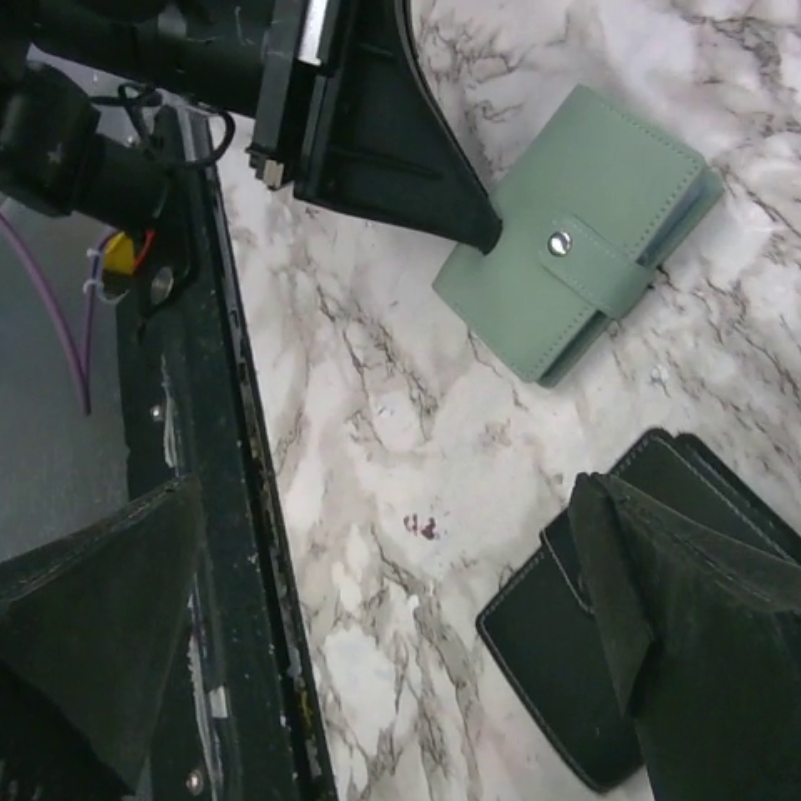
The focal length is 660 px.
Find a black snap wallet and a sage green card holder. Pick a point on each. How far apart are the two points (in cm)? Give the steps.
Black snap wallet: at (536, 626), depth ≈ 23.4 cm
Sage green card holder: at (606, 192), depth ≈ 24.8 cm
Gap across the image ≈ 16.3 cm
Depth gap = 24.8 - 23.4 = 1.4 cm
Distance = sqrt(gap across the image^2 + depth gap^2) = sqrt(16.3^2 + 1.4^2) = 16.4 cm
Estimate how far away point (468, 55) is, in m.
0.351
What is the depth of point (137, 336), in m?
0.510
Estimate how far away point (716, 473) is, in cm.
22.0
